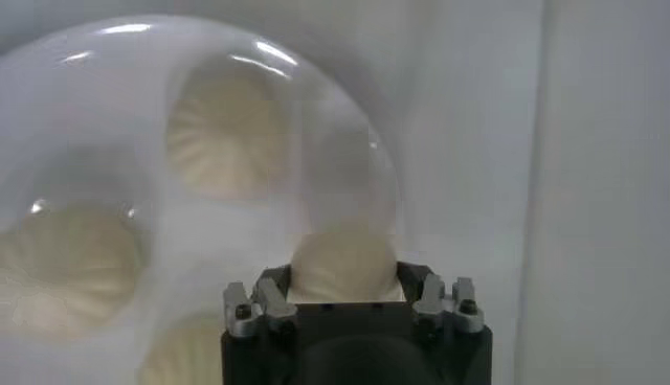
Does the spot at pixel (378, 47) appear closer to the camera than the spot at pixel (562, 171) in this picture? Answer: Yep.
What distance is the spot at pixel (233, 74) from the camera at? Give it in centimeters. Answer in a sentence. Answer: The spot at pixel (233, 74) is at a depth of 23.6 cm.
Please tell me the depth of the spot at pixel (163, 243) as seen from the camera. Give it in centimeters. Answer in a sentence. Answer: The estimated depth of the spot at pixel (163, 243) from the camera is 24.4 cm.
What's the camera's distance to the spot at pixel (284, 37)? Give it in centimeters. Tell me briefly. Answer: The depth of the spot at pixel (284, 37) is 25.9 cm.
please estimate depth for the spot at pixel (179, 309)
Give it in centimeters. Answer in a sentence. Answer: Measured from the camera, the spot at pixel (179, 309) is 25.1 cm away.
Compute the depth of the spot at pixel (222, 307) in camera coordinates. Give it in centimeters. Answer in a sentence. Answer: Relative to the camera, the spot at pixel (222, 307) sits at a depth of 26.0 cm.
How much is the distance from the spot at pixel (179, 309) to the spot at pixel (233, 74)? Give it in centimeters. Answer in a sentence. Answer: The real-world distance between the spot at pixel (179, 309) and the spot at pixel (233, 74) is approximately 17.2 cm.
